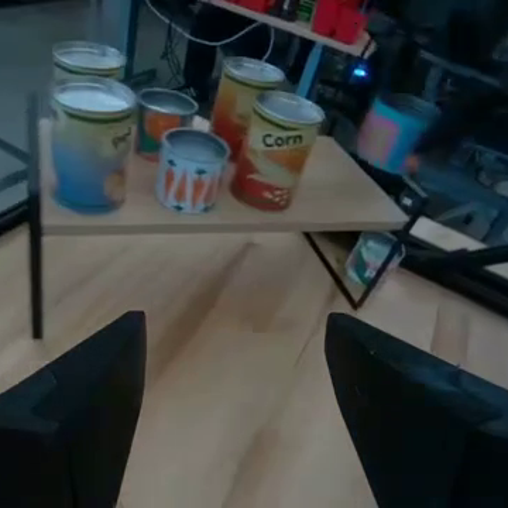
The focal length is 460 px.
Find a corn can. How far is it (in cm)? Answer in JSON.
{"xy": [93, 103], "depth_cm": 35.7}
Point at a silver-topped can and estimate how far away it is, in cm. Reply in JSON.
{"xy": [83, 58], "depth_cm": 42.5}
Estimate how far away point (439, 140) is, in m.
0.454
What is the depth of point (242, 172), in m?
0.459
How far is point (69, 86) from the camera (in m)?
0.377
